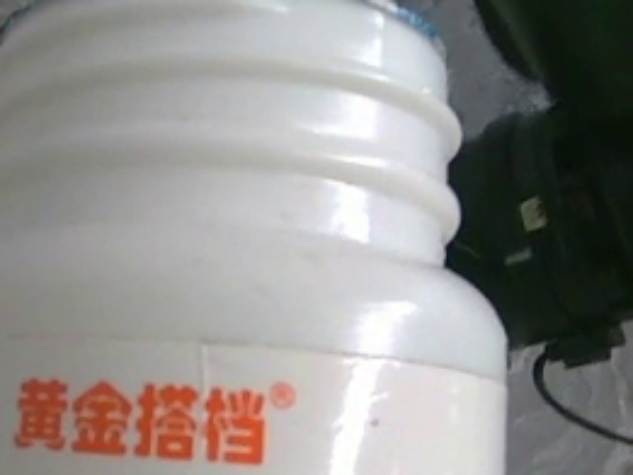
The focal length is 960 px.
Camera-to-spot at column 333, row 105 range? (Unit: millimetres) -> 64
Camera-to-spot at column 546, row 49 range? (Unit: millimetres) -> 204
Camera-to-vitamin bottle @ column 209, row 473 range? (Unit: millimetres) -> 53
Camera-to-spot at column 476, row 277 range? (Unit: millimetres) -> 241
Camera-to-spot at column 617, row 25 range? (Unit: millimetres) -> 193
Camera-to-spot at column 425, row 95 range? (Unit: millimetres) -> 69
